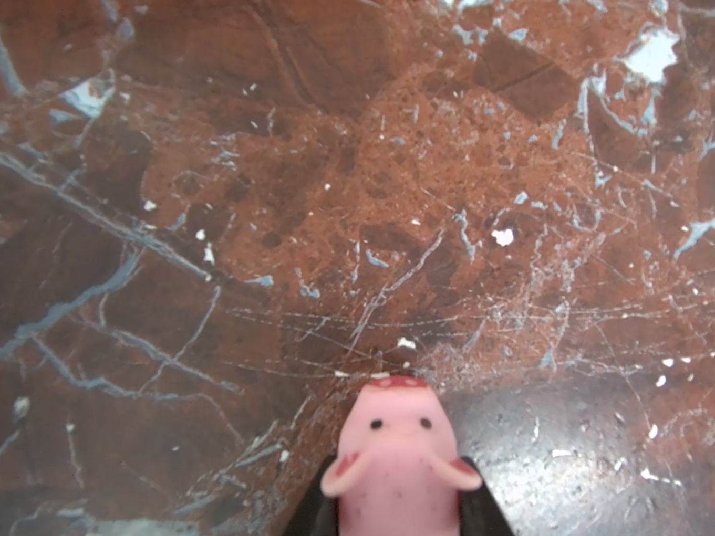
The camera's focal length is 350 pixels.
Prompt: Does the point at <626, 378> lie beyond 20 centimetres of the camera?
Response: No.

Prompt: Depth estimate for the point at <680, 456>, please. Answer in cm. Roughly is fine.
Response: About 10 centimetres.

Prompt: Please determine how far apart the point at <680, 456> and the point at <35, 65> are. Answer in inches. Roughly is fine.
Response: About 9 inches.

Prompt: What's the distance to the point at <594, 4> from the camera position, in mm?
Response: About 109 millimetres.

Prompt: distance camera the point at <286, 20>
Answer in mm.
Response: About 111 millimetres.

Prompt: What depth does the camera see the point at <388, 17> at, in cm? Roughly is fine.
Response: About 11 centimetres.

